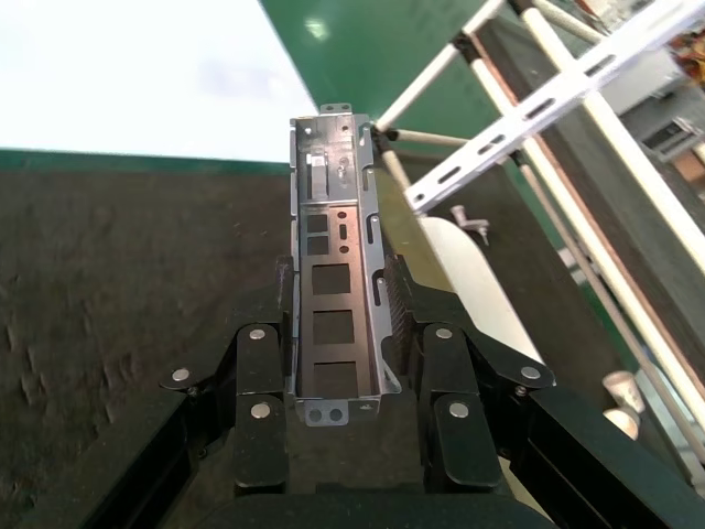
Depth estimate for point <621, 273>, please.
77.9 centimeters.

Where along the depth axis is point <598, 68>, counting from the camera?
38.1 centimeters.

Find the depth of point <506, 507>.
7.0 centimeters.

I'd like the distance from the camera to point <697, 46>.
112.4 centimeters.

Estimate the distance from the camera to point <561, 22>.
102.9 centimeters.

